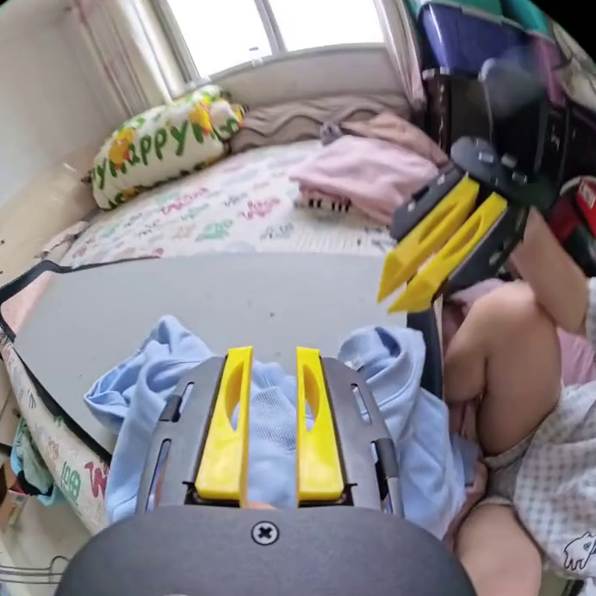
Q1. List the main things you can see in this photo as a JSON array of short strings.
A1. ["window", "curtains", "printed cushion", "bed with patterned cover", "pink folded fabric", "grey board", "light blue clothing", "two grippers with yellow fingers", "stacked storage bins", "person's arm and legs"]

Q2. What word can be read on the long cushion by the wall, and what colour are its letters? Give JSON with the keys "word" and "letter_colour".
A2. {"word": "HAPPY", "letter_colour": "green"}

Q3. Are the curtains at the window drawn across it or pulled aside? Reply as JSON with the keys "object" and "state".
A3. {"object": "curtains", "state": "pulled aside"}

Q4. What is the depth value of the printed pillow near 157,147 in cm?
A4. 103.3 cm

